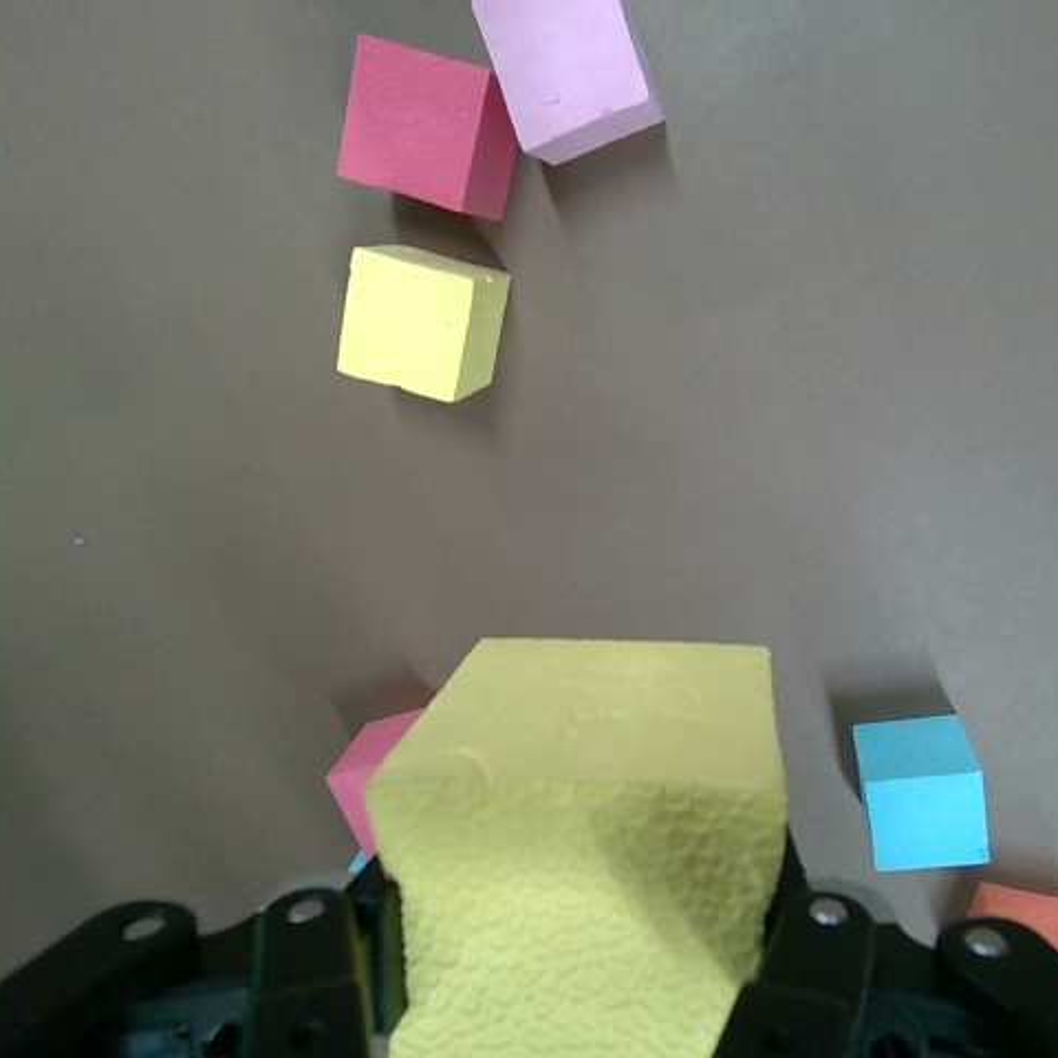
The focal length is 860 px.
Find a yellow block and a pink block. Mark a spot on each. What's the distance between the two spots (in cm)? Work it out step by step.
Yellow block: at (576, 814), depth ≈ 11.8 cm
Pink block: at (430, 133), depth ≈ 37.0 cm
Gap in the image plane ≈ 23.2 cm
Depth gap = 37.0 - 11.8 = 25.2 cm
Total distance = √(gap in the image plane² + depth gap²) = √(23.2² + 25.2²) = 34.3 cm
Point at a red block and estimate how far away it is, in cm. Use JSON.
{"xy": [1056, 915], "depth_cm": 50.9}
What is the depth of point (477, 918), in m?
0.12
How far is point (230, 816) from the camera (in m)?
0.58
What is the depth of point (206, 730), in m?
0.56
